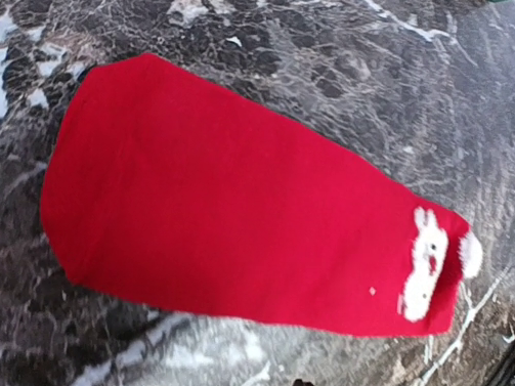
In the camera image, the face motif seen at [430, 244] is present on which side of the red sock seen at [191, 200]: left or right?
Right.
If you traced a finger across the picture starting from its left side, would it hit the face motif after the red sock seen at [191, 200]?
Yes.
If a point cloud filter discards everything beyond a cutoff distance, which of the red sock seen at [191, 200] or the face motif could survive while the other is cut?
The red sock.
